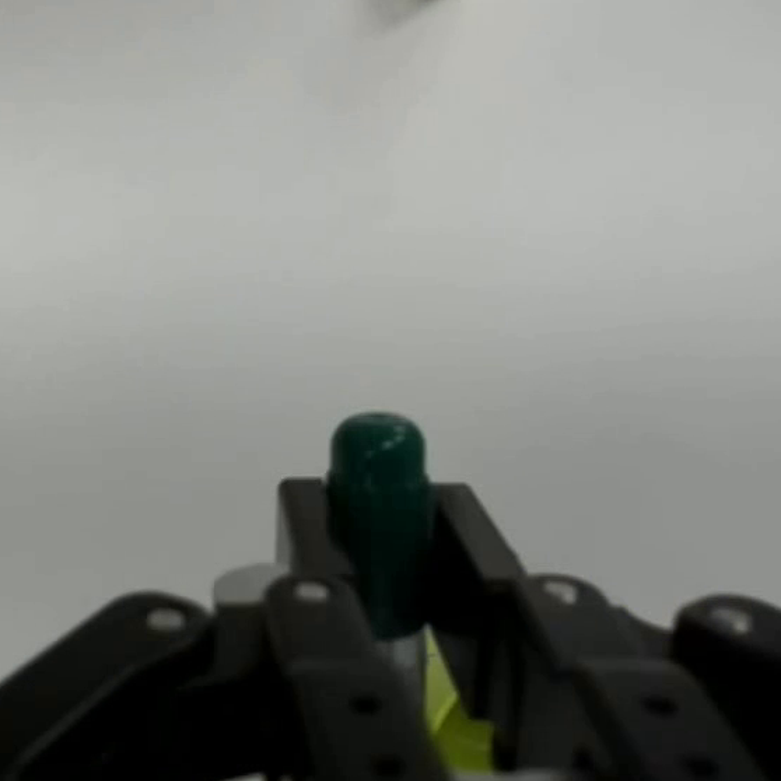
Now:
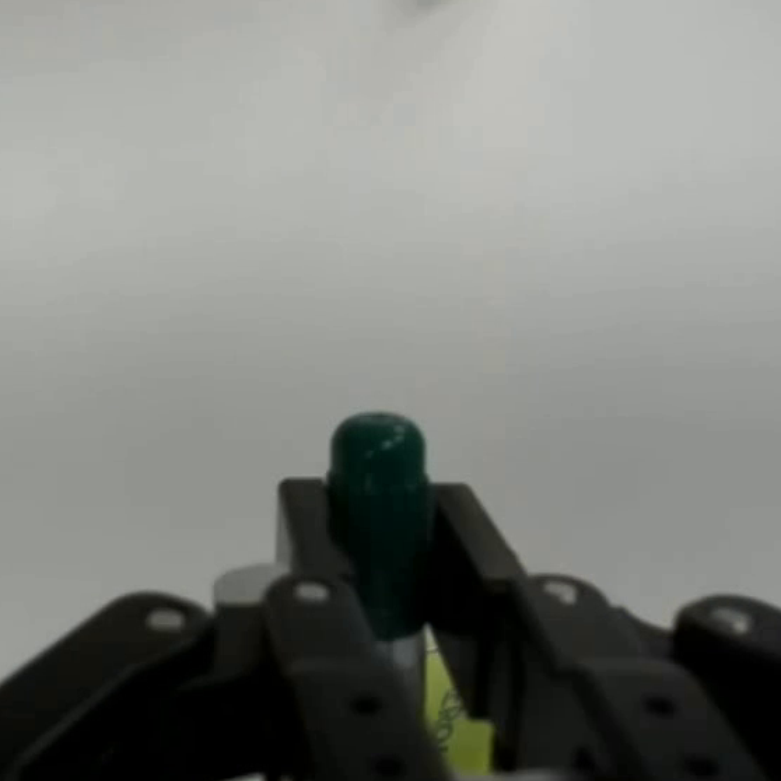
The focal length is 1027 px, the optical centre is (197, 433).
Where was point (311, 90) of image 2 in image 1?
[287, 108]
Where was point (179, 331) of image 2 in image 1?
[168, 343]
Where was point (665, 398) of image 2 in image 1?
[633, 392]
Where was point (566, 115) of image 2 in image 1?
[532, 124]
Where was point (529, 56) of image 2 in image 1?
[495, 69]
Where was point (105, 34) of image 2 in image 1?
[89, 61]
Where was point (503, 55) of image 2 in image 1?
[470, 68]
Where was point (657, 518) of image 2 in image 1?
[628, 507]
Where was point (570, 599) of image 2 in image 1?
on the gripper
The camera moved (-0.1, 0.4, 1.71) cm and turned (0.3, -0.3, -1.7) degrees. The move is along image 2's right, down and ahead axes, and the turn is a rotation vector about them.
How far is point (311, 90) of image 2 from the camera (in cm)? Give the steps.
Match in image 1: (287, 108)
Lens distortion: small
Corrected for the turn = (287, 108) rotated by (-0.3, 0.3, 1.7) degrees = (302, 117)
Shift in y = 117 - 90 = 27 px
Pixels from centre = 117 - 433 = -316 px
Depth = (focal length * move down - pixels from centre * move ahead) / shift = (1027 * 0.4 - (-316) * 1.71) / 27 = (410.8 - (-540.36)) / 27 = 951.16 / 27 = 35.2 cm
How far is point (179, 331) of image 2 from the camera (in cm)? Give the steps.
Match in image 1: (168, 343)
Lens distortion: small
Corrected for the turn = (168, 343) rotated by (-0.3, 0.3, 1.7) degrees = (176, 348)
Shift in y = 348 - 331 = 17 px
Pixels from centre = 348 - 433 = -85 px
Depth = (focal length * move down - pixels from centre * move ahead) / shift = (1027 * 0.4 - (-85) * 1.71) / 17 = (410.8 - (-145.35)) / 17 = 556.15 / 17 = 32.7 cm
